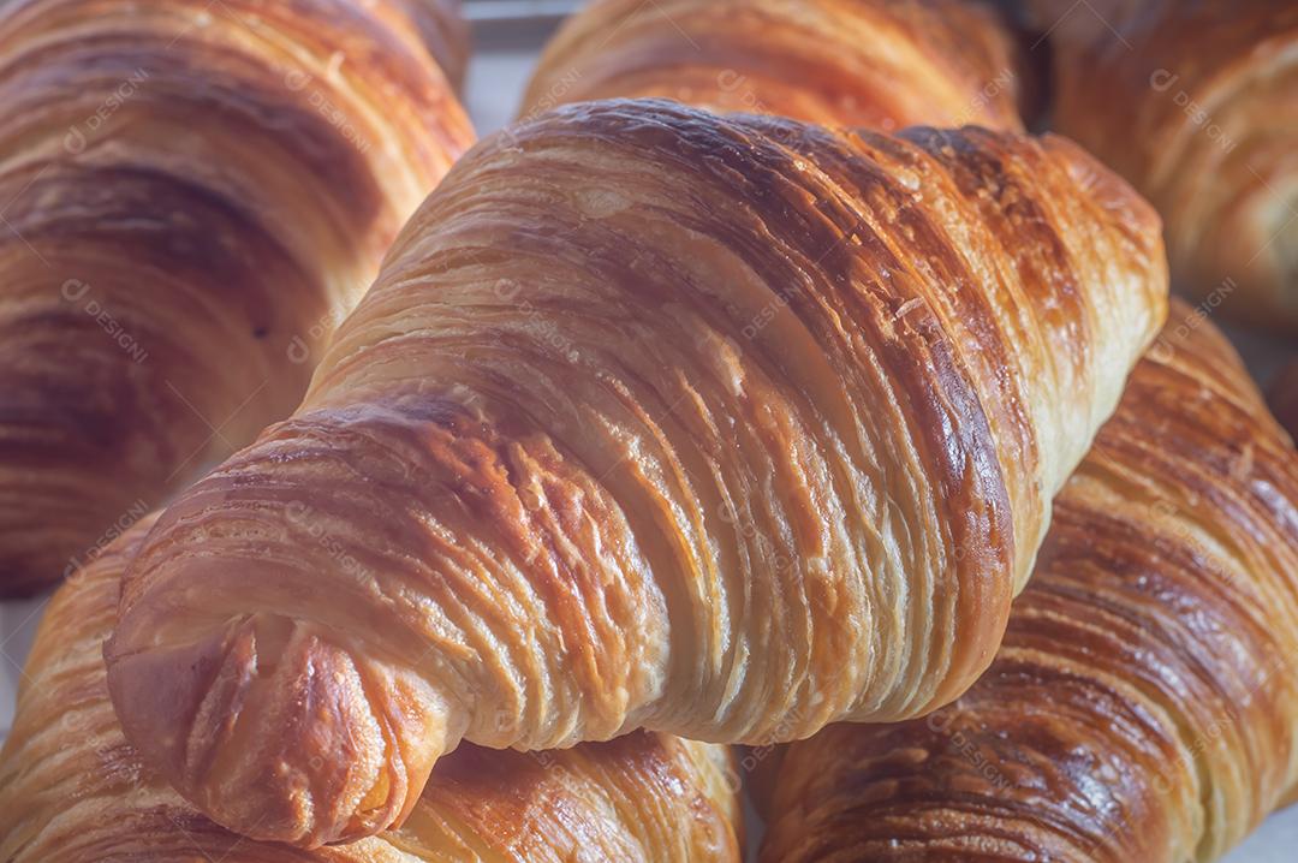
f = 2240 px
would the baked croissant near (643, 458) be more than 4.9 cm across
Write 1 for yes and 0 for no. 1
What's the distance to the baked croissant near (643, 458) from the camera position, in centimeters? Roughly 26 cm.
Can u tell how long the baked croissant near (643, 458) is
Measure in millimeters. 135 mm or so.
